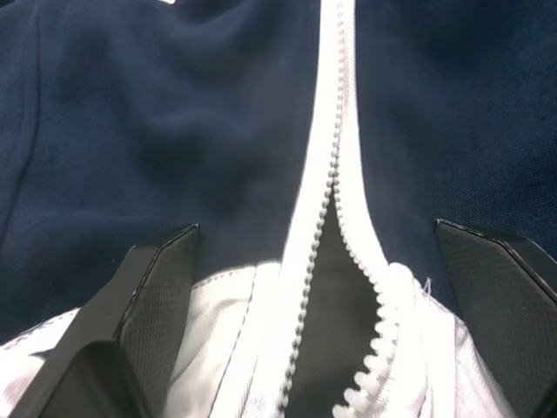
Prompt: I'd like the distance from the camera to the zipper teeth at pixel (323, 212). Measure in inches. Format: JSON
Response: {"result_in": 4.0}

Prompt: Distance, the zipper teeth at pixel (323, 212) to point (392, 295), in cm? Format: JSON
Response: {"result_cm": 3.0}

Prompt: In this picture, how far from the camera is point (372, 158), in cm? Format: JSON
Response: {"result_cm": 10.9}

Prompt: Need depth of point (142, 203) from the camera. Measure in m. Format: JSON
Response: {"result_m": 0.106}

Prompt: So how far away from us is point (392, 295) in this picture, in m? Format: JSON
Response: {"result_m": 0.085}

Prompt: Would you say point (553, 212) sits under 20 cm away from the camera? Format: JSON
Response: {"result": true}

